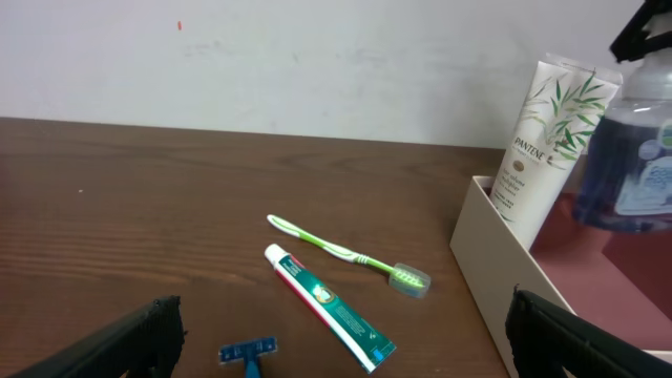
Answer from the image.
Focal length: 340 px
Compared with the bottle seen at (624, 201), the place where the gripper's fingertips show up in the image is lower.
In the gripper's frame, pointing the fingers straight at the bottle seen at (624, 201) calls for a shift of 9.4 inches right and 2.4 inches down.
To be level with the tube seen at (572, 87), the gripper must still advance 7.1 inches.
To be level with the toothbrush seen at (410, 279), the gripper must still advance 7.0 inches.
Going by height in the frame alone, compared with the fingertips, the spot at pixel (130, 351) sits lower.
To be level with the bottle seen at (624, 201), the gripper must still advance 7.0 inches.
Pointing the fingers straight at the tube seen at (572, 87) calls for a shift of 6.7 inches right and 1.2 inches up.
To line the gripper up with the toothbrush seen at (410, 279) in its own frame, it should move 2.7 inches right and 5.6 inches down.
